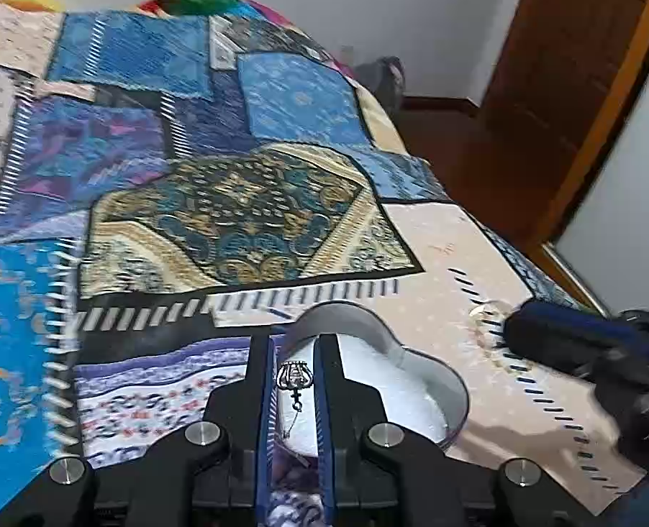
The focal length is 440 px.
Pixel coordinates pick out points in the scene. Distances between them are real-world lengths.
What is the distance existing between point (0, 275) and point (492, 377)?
1.078 ft

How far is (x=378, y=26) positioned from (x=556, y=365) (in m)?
1.810

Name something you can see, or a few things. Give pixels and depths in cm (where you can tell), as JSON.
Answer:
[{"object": "small silver ring", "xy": [296, 374]}, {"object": "purple heart-shaped box", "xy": [435, 390], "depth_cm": 21.9}]

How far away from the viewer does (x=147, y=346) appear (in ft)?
0.753

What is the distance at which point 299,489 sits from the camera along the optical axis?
185 millimetres

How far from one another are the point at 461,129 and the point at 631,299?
1304 mm

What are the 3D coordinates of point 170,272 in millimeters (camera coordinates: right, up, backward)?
(-93, -6, -258)

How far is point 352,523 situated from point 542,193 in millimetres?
2005

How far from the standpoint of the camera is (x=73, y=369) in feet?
0.663

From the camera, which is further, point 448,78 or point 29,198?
point 448,78

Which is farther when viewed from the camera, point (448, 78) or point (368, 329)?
point (448, 78)

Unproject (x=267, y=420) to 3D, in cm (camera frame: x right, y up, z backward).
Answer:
(-1.1, -3.2, -8.6)

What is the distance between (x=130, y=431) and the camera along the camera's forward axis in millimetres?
192

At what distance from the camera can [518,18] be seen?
1.734 meters

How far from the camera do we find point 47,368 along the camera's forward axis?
7.84 inches

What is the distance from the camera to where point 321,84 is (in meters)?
0.683

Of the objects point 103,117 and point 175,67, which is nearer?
point 103,117

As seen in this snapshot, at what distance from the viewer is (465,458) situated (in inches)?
8.36
